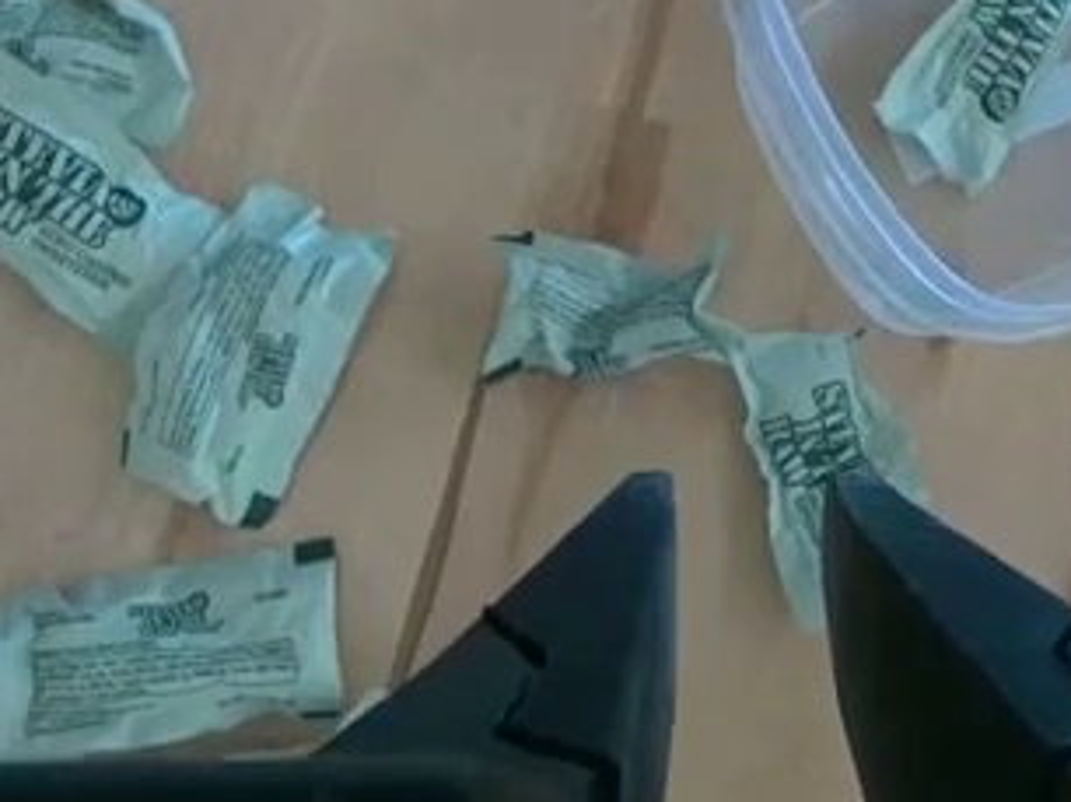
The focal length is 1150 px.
nearest to cam (the pale green packet @ (995, 43)|the green-white packet @ (264, 309)) - the green-white packet
range the green-white packet @ (264, 309) to the pale green packet @ (995, 43) - 15 cm
the green-white packet @ (264, 309) real-world length - 5 cm
the green-white packet @ (264, 309) aperture needed - 3 cm
